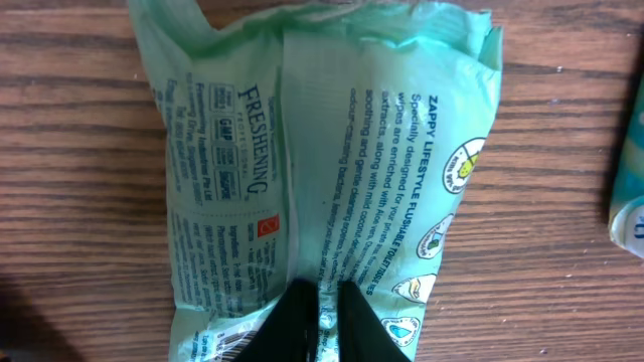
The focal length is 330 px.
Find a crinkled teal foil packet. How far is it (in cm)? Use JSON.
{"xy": [327, 101], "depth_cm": 7.2}
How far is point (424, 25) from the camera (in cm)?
7.4
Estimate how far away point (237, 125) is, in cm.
7.5
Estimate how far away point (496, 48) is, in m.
0.079
